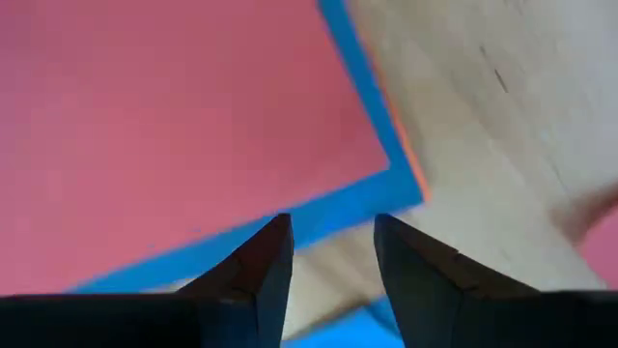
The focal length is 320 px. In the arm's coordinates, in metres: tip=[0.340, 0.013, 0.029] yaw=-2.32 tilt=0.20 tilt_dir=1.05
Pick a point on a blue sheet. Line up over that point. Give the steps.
Blue sheet: at (362, 197)
Spot straight below the gripper: (349, 187)
Error right in the picture ≈ 0.007 m
Error up in the picture ≈ -0.004 m
Picture right, in the arm's axes = (cos(yaw), sin(yaw)) = (cos(-2.32), sin(-2.32)) = (-0.681, -0.732)
Picture up, in the arm's axes = (-sin(yaw), cos(yaw)) = (0.732, -0.681)
Move = error right × picture right + error up × picture up = 0.007 × (-0.681, -0.732) + (-0.004) × (0.732, -0.681) = (-0.008, -0.002) m
Goal = tip + move = (0.340, 0.013) + (-0.008, -0.002) = (0.332, 0.011) m
Distance to move = √((-0.008)² + (-0.002)²) = 0.008 m
Lined up to begin with (within 0.02 m)? 0.008 < 0.02, so yes
